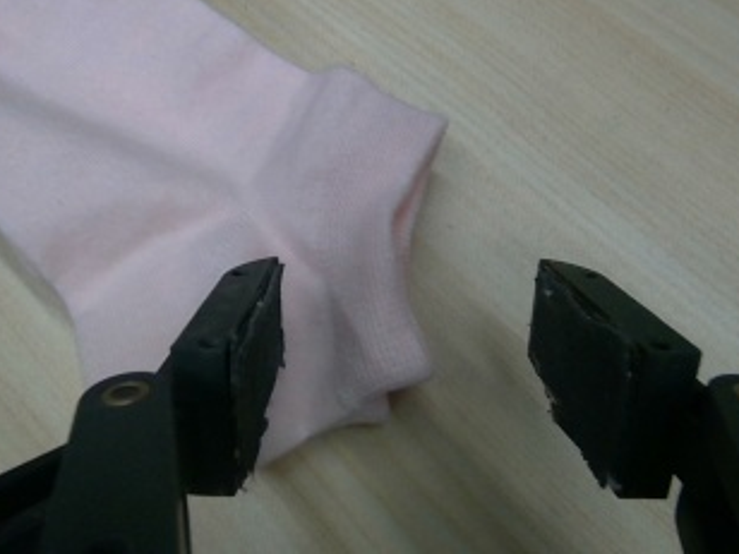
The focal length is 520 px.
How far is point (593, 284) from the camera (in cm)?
8.4
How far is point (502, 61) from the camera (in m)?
0.14
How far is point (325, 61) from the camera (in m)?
0.14
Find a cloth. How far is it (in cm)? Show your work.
Pixel: (161, 159)
Edges: (72, 315), (222, 18)
Span in the image = √((222 - 72)² + (315 - 18)²) = 333 px
True span ≈ 8.4 cm
Depth = focal length × true span / span in the image = 520 × 8.4 / 333 = 13.1 cm
